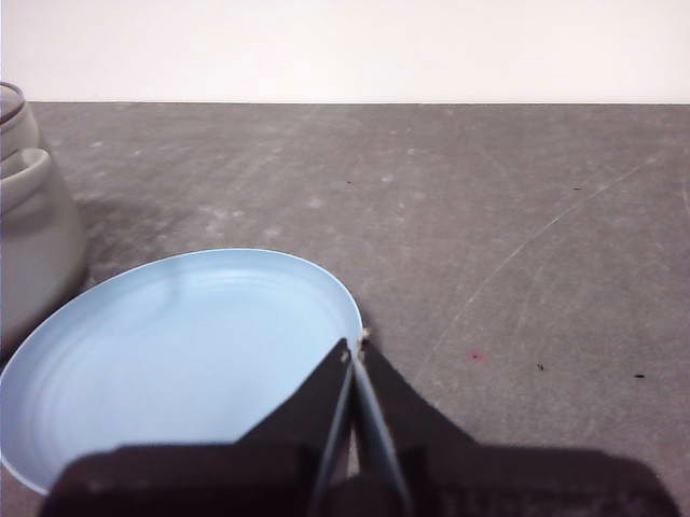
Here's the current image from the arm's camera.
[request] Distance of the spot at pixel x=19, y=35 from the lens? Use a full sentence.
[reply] In this image, the depth of the spot at pixel x=19, y=35 is roughly 31.9 inches.
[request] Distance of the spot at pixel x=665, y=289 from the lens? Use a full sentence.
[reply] In this image, the depth of the spot at pixel x=665, y=289 is roughly 13.2 inches.
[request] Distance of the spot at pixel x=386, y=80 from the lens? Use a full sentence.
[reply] In this image, the depth of the spot at pixel x=386, y=80 is roughly 29.0 inches.
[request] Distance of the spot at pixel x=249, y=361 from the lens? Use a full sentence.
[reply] In this image, the depth of the spot at pixel x=249, y=361 is roughly 11.7 inches.
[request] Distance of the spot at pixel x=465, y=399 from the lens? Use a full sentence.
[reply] In this image, the depth of the spot at pixel x=465, y=399 is roughly 10.6 inches.
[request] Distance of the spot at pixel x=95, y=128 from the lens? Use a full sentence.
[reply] In this image, the depth of the spot at pixel x=95, y=128 is roughly 28.0 inches.
